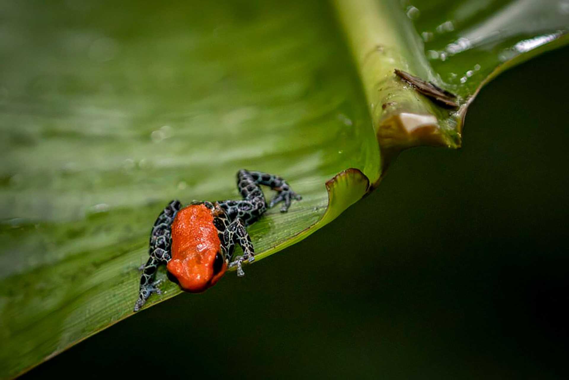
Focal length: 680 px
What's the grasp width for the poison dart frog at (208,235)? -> 1.0 cm
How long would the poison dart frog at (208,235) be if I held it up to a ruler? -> 2.0 cm
